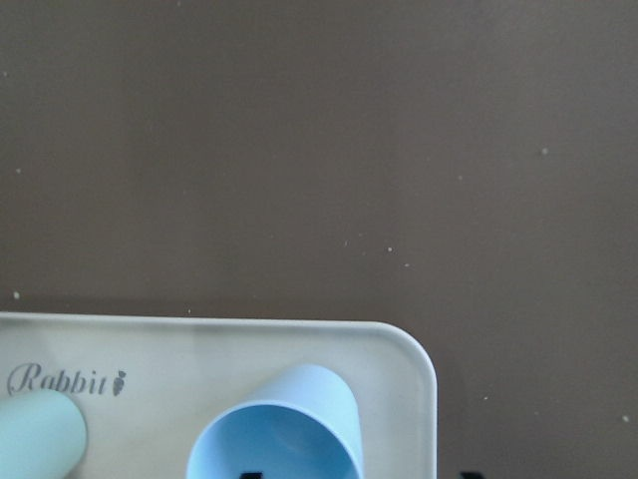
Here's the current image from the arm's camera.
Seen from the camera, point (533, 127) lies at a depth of 246 mm.
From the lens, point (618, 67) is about 238 mm away.
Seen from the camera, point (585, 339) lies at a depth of 246 mm.
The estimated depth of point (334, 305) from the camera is 268 mm.
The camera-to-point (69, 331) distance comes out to 295 mm.
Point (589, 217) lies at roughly 243 mm from the camera.
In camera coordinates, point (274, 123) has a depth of 269 mm.
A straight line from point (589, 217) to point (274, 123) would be 180 mm long.
